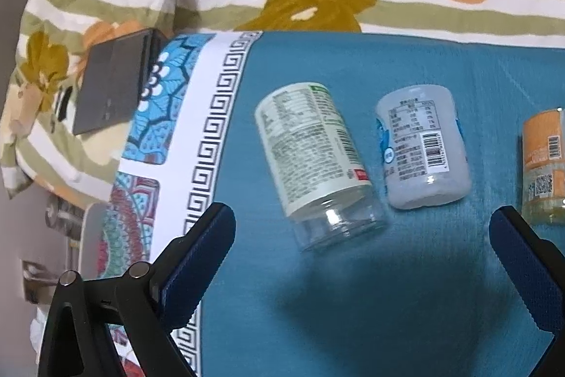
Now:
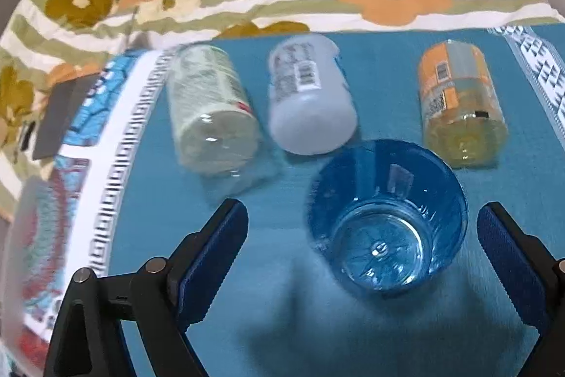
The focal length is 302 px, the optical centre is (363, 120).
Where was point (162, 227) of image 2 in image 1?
[261, 269]
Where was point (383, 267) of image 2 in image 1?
hidden
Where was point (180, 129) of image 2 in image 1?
[293, 205]
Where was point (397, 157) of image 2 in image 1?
hidden
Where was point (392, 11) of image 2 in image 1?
out of view
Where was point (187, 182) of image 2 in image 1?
[285, 224]
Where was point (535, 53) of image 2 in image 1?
out of view
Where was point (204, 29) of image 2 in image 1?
out of view
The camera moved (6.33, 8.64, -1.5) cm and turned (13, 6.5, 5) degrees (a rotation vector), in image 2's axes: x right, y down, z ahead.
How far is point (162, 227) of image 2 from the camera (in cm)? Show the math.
In image 1: (261, 269)
Lens distortion: too large to triangulate
Depth ≈ 18.0 cm
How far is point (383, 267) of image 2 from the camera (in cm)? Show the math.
In image 1: hidden, so can't triangulate
Depth ≈ 16.8 cm
